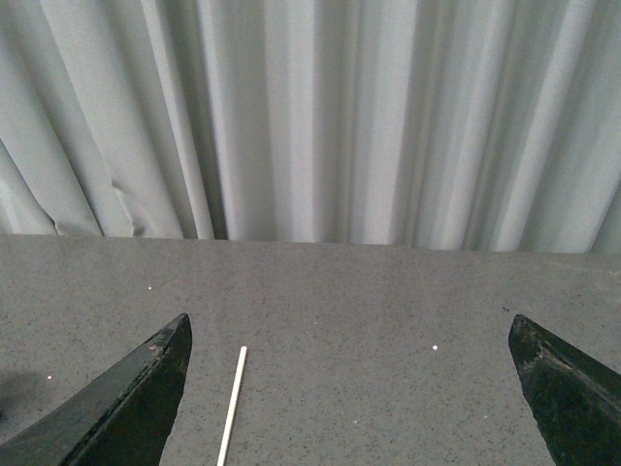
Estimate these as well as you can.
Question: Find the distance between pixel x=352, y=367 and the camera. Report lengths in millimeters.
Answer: About 447 millimeters.

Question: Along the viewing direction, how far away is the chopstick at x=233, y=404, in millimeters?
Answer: About 403 millimeters.

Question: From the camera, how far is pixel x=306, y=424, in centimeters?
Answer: About 38.6 centimeters.

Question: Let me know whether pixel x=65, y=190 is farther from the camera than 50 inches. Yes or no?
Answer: No.

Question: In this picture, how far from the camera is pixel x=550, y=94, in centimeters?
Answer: About 54.2 centimeters.

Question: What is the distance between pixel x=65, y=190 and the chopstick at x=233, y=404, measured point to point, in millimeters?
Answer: About 497 millimeters.

